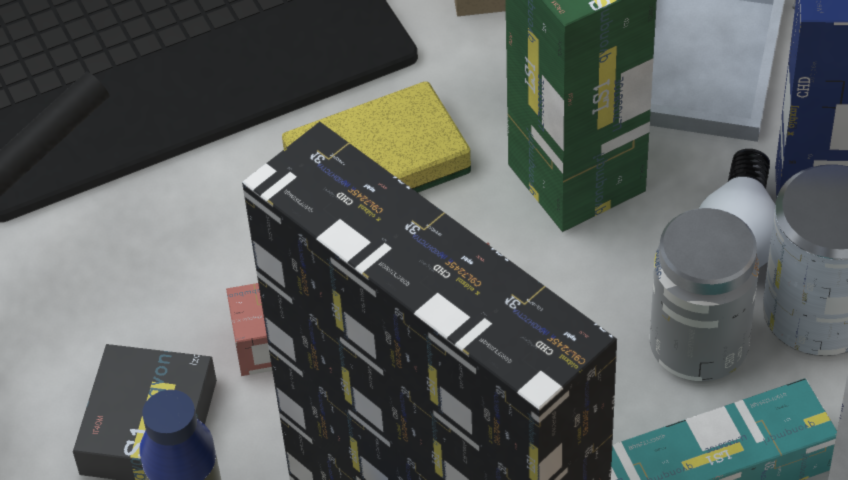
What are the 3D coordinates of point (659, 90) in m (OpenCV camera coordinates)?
(0.165, -0.105, 1.618)

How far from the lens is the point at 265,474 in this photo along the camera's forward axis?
4.723 feet

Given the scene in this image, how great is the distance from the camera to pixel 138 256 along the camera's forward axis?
1.550 m

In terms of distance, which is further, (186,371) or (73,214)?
(73,214)

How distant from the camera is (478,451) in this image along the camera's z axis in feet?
3.874

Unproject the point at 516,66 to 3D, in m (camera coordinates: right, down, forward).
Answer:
(0.060, -0.112, 1.490)

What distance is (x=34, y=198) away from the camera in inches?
61.76

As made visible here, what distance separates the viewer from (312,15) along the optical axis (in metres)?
1.663

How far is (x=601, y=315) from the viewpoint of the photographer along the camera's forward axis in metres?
1.504

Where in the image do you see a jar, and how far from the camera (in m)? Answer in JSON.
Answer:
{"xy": [703, 294], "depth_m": 1.395}

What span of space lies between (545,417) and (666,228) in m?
0.328

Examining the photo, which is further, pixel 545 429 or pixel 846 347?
pixel 846 347

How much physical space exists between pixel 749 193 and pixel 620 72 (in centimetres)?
12.1

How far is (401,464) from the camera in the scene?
4.163 ft

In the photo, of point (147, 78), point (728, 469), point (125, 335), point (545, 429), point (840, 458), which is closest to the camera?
point (545, 429)

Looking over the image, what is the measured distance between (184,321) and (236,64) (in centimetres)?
21.7

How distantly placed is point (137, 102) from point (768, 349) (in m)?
0.473

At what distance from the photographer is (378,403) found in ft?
4.067

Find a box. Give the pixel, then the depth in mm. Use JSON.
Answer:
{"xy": [124, 401], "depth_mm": 1443}
